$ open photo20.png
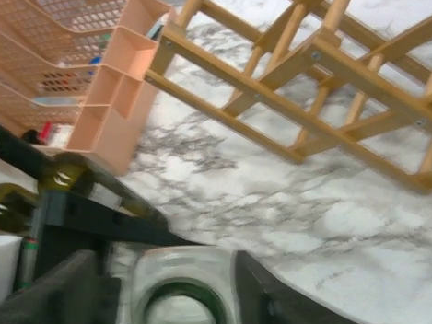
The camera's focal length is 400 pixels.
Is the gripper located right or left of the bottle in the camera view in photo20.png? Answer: right
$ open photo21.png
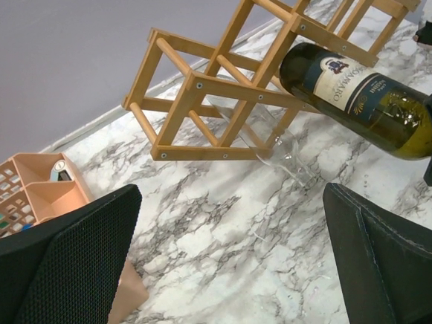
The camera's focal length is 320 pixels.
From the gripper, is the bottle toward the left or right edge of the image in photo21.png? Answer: right
